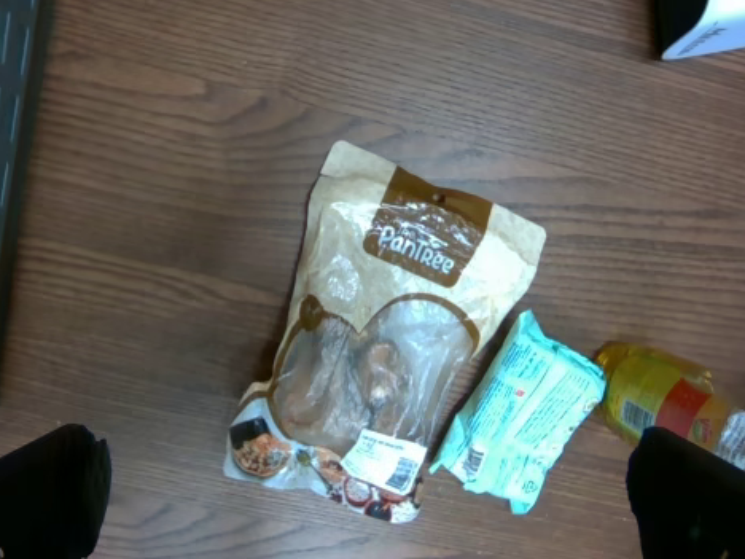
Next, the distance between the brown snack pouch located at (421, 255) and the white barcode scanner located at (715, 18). roughly 21.6 cm
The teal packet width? roughly 7.1 cm
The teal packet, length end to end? roughly 11.5 cm
